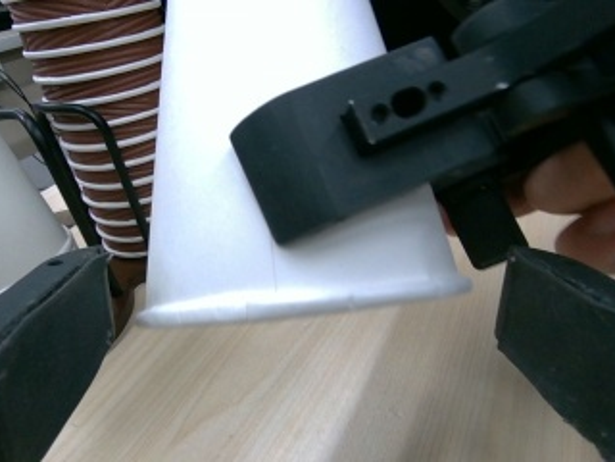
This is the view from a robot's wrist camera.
What is the depth value of the point at (375, 422)?
~196 millimetres
Give me the range from the camera to the point at (66, 110).
~225 millimetres
So which is further, the cup at pixel (220, 145) or the point at (135, 158)?
The point at (135, 158)
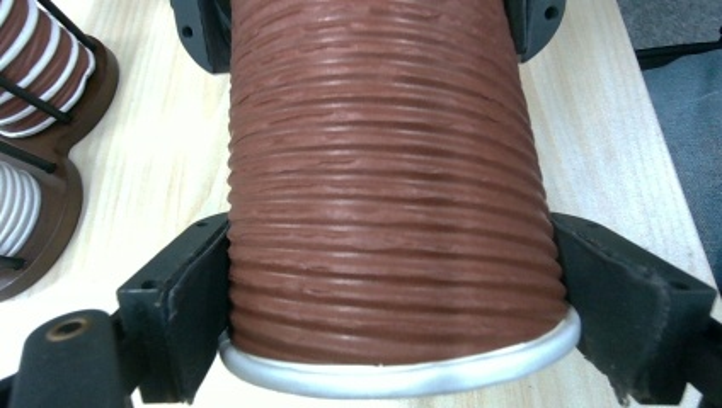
What is the depth value of the cup at pixel (383, 170)?
~58 millimetres
Give me the range from the camera to the point at (155, 383).
~63 millimetres
So which is further, the point at (264, 232) or the point at (46, 89)?
The point at (46, 89)
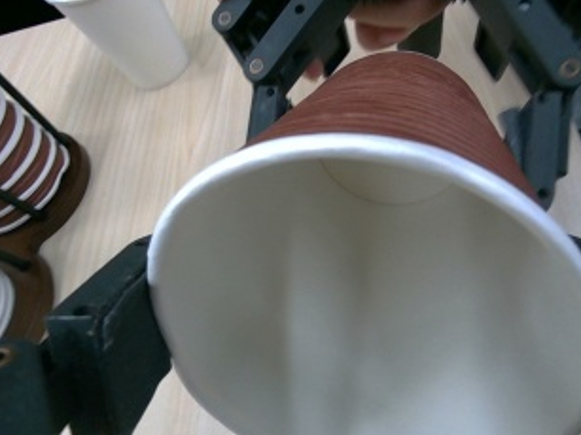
What is the depth value of the cup at pixel (392, 305)?
~109 millimetres
Give me the range from the camera to the point at (489, 40).
~140 millimetres
So which is further, the point at (515, 33) or the point at (197, 205)?
The point at (515, 33)
